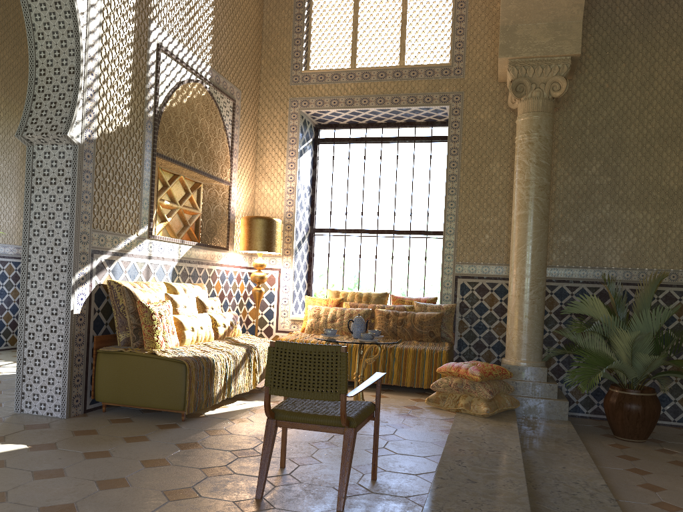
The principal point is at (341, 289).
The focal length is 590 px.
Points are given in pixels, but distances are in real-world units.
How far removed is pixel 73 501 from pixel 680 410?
912 centimetres

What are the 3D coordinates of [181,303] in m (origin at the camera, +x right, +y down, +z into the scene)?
(-2.16, 0.20, 7.99)

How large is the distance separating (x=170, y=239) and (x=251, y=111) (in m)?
3.78

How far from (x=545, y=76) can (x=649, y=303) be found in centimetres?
380

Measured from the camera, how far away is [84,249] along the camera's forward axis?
270 inches

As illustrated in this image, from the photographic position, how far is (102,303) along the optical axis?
284 inches

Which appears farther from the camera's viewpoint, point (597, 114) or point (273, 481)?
point (597, 114)

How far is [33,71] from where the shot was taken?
6.76 metres

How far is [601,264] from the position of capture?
9879mm

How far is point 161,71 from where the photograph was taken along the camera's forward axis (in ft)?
26.9

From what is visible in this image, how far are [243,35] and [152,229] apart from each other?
460cm

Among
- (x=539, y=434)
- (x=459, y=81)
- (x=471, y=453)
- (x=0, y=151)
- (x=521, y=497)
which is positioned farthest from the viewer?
(x=0, y=151)

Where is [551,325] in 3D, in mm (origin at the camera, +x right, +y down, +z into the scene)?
(3589, 626, 10072)

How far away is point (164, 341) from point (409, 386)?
402cm

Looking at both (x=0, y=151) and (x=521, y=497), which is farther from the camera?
(x=0, y=151)

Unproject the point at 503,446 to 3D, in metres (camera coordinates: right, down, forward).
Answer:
(1.77, 1.71, 6.42)

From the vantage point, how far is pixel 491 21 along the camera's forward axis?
1038 centimetres

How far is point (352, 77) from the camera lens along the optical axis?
11.0 m

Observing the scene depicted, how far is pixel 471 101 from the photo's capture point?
1045cm

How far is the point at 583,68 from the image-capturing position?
9983 millimetres

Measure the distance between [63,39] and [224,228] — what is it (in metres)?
4.25

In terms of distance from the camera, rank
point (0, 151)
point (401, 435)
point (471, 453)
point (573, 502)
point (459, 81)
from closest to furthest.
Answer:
point (573, 502) < point (471, 453) < point (401, 435) < point (459, 81) < point (0, 151)

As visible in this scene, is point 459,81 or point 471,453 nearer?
point 471,453
